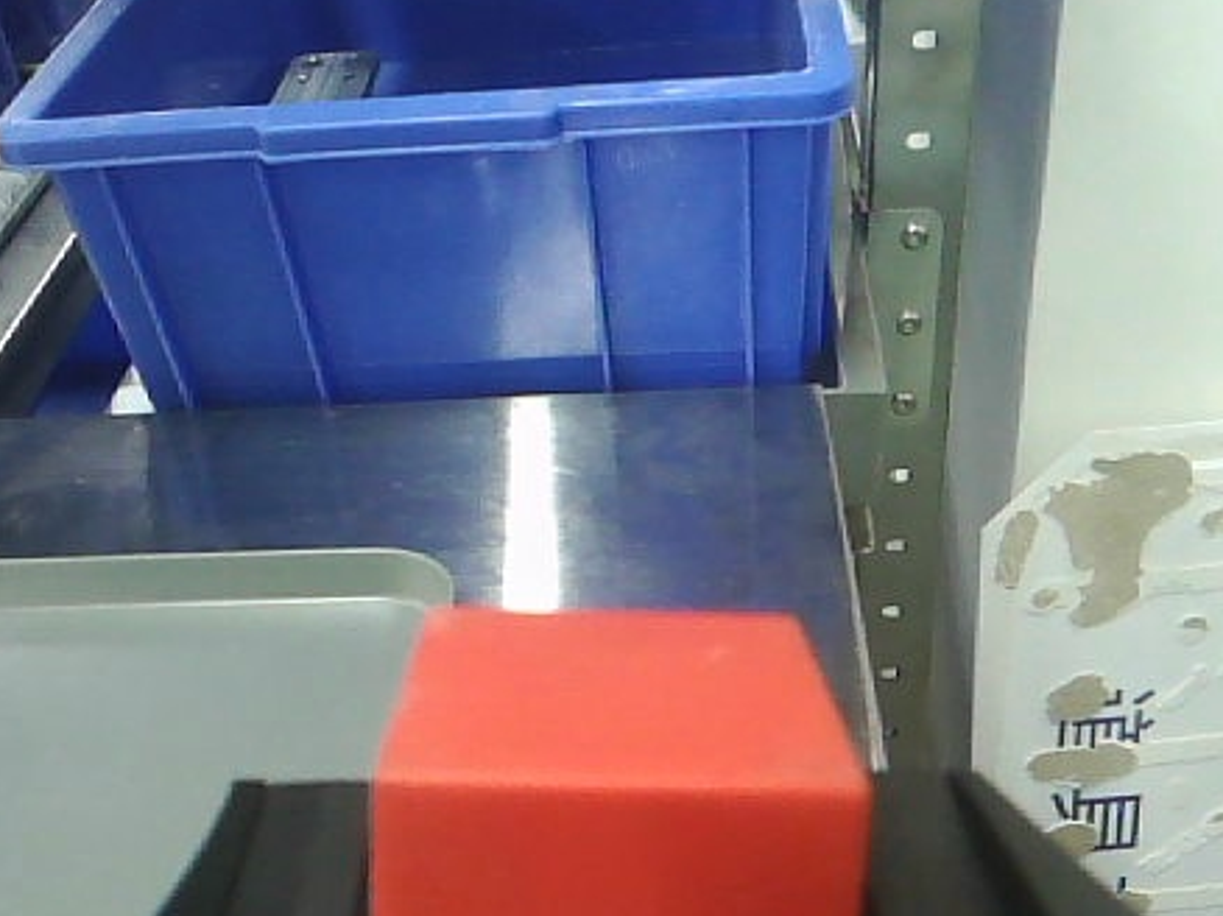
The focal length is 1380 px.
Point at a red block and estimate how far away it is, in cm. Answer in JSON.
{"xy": [624, 794], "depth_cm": 8.5}
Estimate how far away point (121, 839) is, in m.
0.40
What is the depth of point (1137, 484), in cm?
83.2
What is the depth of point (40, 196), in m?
0.89
